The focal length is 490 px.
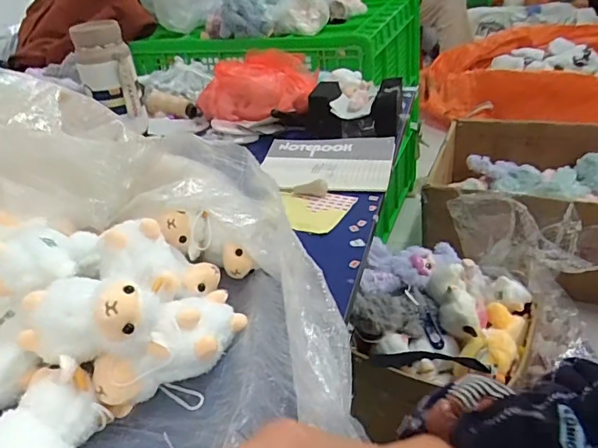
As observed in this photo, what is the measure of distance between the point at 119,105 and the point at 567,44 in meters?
2.312

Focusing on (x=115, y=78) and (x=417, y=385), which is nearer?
(x=417, y=385)

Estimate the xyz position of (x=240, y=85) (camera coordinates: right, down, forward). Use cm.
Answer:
(-10.2, -24.1, 85.6)

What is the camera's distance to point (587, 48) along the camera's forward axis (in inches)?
90.89

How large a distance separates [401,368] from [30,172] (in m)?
0.592

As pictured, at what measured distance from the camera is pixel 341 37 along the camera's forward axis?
1.081 m

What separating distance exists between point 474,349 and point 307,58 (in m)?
0.679

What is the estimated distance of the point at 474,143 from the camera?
4.823 feet

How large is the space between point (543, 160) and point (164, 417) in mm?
1425

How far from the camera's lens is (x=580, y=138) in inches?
55.73

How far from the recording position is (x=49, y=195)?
1.565ft

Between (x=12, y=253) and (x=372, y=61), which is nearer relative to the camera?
(x=12, y=253)

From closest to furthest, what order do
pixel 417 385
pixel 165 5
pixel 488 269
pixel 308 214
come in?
pixel 308 214 → pixel 417 385 → pixel 488 269 → pixel 165 5

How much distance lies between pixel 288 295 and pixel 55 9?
1115 mm

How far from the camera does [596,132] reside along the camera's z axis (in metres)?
1.390

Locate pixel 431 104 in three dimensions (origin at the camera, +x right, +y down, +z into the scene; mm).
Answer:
(622, -564, 2302)

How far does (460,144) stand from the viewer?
4.825ft

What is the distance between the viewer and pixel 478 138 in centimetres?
147.0

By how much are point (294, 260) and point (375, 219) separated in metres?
0.206

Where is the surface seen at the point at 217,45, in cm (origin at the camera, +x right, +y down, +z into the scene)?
(-18.6, -40.9, 112.6)

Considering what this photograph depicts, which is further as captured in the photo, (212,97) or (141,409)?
(212,97)

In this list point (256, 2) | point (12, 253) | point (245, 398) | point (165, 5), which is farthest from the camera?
point (165, 5)

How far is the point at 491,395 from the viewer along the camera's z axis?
0.293 metres
